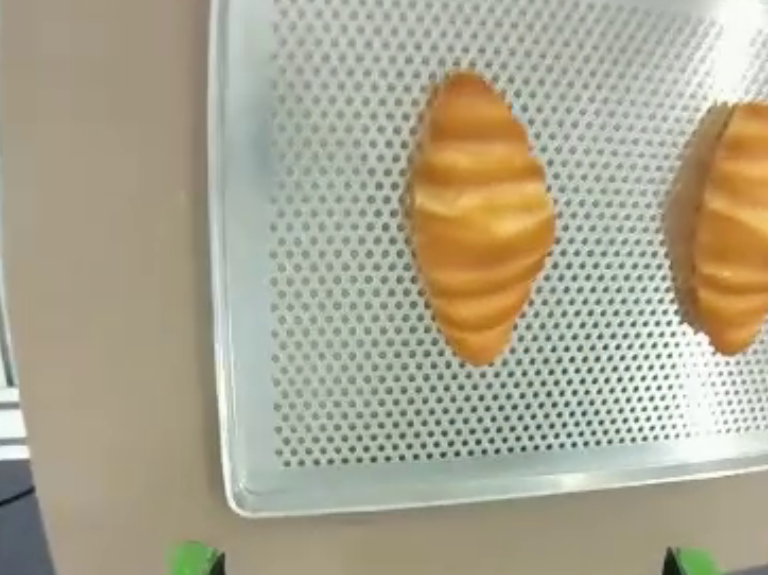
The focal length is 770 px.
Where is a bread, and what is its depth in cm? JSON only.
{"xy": [478, 204], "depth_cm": 34.5}
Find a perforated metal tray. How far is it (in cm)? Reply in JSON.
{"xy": [351, 410], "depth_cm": 41.7}
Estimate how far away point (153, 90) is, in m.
0.34
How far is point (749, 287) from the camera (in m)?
0.40
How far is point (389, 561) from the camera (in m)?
0.46
